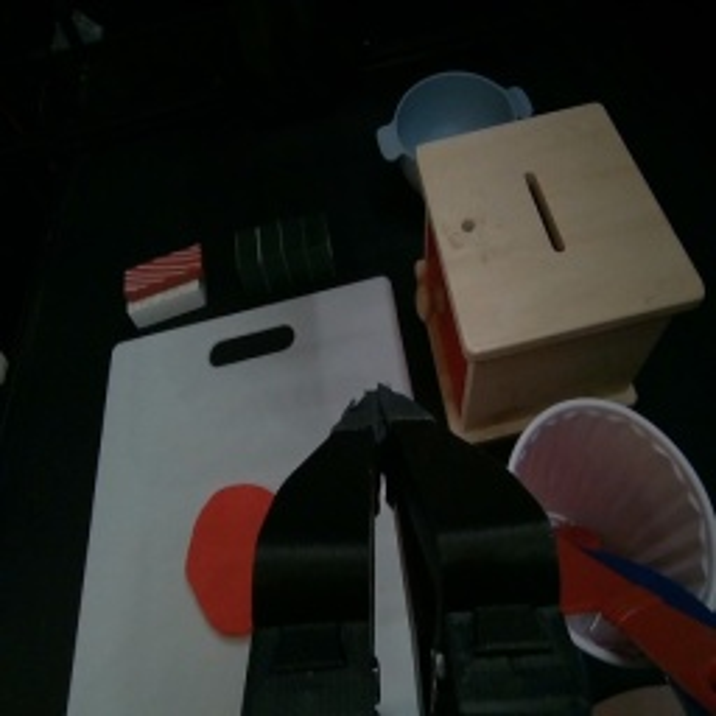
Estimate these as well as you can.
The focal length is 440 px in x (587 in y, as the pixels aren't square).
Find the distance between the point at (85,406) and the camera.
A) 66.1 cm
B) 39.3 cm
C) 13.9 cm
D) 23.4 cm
B
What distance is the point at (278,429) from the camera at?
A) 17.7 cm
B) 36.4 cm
B
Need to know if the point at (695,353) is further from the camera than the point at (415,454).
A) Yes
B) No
A
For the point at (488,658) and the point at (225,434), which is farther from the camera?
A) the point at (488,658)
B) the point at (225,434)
B
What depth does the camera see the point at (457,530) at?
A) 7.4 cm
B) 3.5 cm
A
